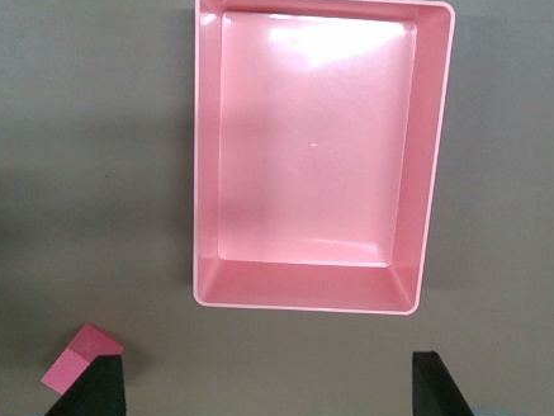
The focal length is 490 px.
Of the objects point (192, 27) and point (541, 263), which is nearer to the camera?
point (192, 27)

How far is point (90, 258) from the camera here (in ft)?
2.073

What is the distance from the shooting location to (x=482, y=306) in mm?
632

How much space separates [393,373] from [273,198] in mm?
293

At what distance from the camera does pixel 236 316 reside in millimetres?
650

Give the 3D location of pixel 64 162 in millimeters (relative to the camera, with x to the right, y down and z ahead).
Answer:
(-254, -54, 596)

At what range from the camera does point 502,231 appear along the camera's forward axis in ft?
1.968

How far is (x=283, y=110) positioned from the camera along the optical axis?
1.859 feet

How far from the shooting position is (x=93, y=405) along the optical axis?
0.133m

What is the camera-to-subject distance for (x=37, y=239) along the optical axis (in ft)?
2.057

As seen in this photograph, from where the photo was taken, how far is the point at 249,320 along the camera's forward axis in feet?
2.134

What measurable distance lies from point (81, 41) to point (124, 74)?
5.9 cm

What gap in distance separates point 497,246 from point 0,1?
0.649 meters

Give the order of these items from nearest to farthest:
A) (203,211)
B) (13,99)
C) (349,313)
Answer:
(203,211) → (13,99) → (349,313)

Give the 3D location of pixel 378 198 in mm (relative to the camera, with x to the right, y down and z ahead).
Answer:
(124, -12, 592)

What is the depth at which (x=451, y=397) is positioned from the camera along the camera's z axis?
4.72 inches

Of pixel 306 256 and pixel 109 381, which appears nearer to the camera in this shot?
pixel 109 381

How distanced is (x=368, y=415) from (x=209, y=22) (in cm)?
55.1

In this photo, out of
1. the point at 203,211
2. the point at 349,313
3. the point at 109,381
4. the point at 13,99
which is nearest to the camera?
the point at 109,381

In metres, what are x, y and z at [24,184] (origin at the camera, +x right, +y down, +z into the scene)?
(-0.305, -0.029, 0.606)

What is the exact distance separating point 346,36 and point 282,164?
16.5cm

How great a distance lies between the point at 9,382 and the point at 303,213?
0.465m

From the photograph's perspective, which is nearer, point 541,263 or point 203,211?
point 203,211
